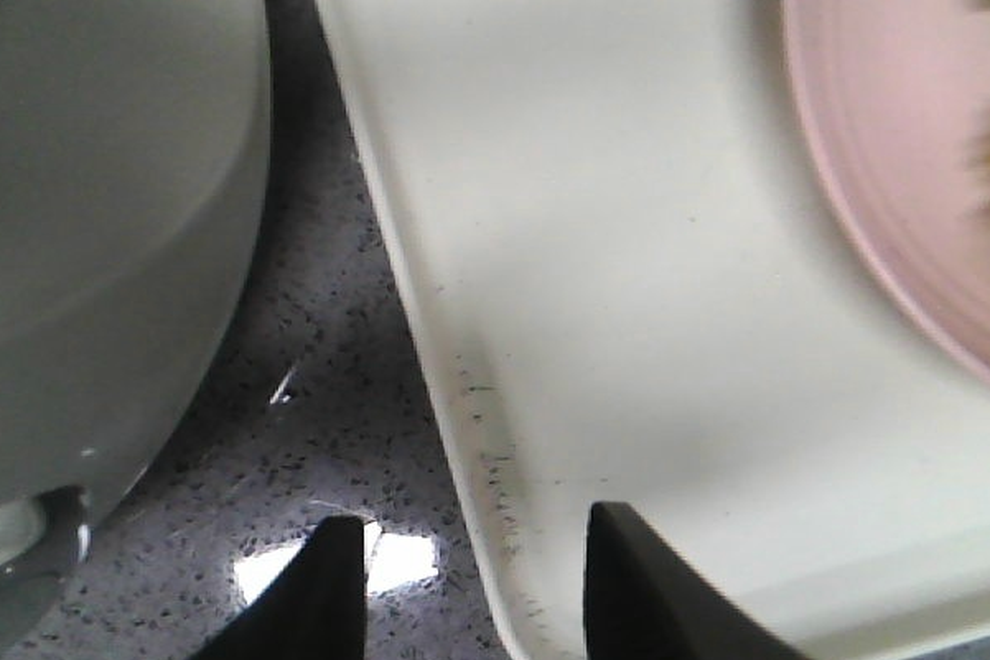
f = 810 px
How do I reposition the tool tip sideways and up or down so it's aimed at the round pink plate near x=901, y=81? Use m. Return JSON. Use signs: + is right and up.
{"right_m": 0.103, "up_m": 0.062}

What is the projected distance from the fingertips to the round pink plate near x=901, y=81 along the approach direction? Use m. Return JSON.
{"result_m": 0.101}

